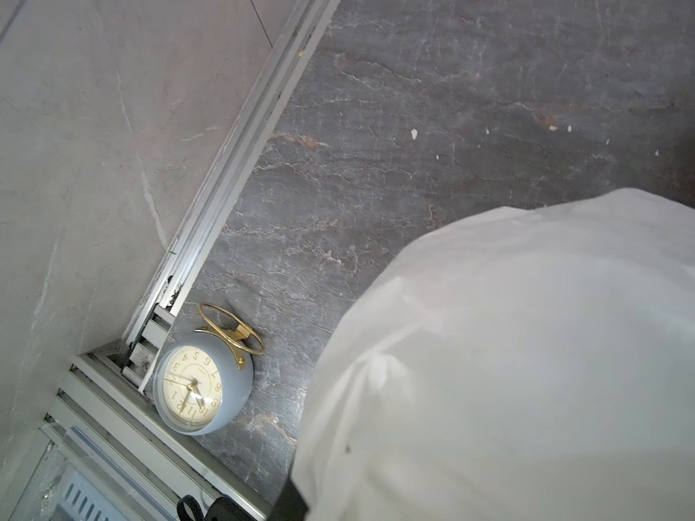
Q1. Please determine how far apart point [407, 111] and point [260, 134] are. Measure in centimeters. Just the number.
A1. 17.1

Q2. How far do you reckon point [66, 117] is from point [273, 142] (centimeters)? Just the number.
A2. 18.3

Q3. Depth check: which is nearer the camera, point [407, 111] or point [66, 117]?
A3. point [66, 117]

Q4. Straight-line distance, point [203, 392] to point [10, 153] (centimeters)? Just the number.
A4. 23.3

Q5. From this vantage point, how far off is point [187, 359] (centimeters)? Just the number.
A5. 27.0

